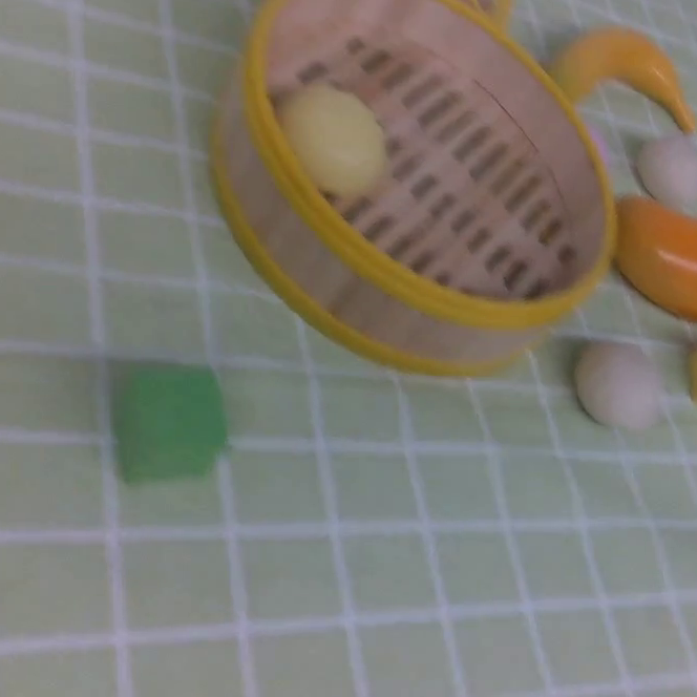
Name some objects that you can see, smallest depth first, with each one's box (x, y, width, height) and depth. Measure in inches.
1. green block: [112, 365, 115, 118], 15.1 in
2. white garlic bulb: [574, 342, 88, 87], 21.2 in
3. yellow banana: [548, 27, 148, 107], 29.0 in

